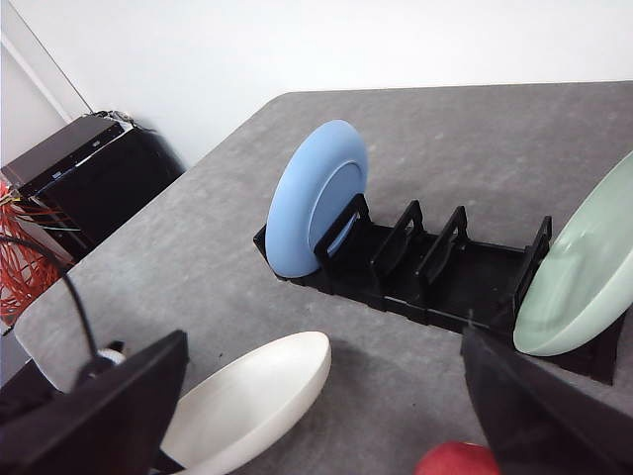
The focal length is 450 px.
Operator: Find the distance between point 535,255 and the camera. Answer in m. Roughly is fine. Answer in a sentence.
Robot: The distance between the lens and point 535,255 is 0.43 meters.
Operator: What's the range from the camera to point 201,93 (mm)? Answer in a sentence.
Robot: From the viewpoint of this photo, point 201,93 is 1335 millimeters away.
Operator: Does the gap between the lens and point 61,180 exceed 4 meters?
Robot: no
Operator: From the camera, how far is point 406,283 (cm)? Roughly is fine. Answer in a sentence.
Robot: Seen from the camera, point 406,283 lies at a depth of 51 centimeters.
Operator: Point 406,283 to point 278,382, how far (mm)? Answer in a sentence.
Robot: A straight line from point 406,283 to point 278,382 would be 182 millimeters long.
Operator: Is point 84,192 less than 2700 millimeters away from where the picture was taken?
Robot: yes
